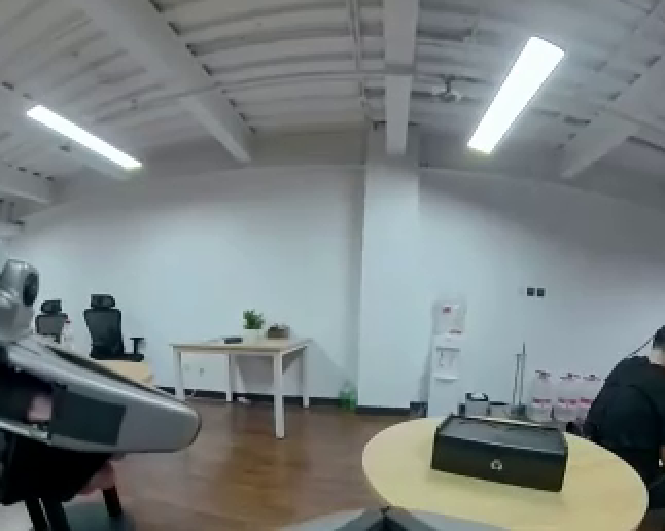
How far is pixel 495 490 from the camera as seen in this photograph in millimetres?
369

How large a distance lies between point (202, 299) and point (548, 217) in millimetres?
3943

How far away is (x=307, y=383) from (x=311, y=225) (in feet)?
5.56

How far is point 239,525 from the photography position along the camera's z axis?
1.12 m

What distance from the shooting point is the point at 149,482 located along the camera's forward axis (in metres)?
1.46

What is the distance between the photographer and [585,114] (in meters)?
2.33

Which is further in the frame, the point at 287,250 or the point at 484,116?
the point at 287,250

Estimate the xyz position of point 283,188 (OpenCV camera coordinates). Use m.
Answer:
(-0.542, -0.853, 3.570)

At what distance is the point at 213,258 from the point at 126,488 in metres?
2.60

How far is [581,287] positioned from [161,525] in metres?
4.06

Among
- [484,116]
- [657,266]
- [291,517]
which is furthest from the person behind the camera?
[657,266]

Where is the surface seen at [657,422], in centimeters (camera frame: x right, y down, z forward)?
(131.9, 53.9, 74.1)

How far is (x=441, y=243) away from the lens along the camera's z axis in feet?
10.35

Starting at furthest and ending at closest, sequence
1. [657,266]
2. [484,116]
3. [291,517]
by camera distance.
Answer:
1. [657,266]
2. [484,116]
3. [291,517]

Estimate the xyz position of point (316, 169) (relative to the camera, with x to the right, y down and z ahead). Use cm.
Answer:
(-18.7, -104.5, 353.3)

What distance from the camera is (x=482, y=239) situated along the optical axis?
3.08 meters

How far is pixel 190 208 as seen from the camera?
3764mm

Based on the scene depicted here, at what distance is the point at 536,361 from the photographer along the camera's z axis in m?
2.72

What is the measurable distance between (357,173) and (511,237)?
5.767 feet

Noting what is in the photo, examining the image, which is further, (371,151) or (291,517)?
(371,151)

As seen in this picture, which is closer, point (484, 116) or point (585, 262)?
point (484, 116)

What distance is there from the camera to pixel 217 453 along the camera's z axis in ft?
6.33

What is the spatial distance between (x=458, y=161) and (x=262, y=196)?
2.12m
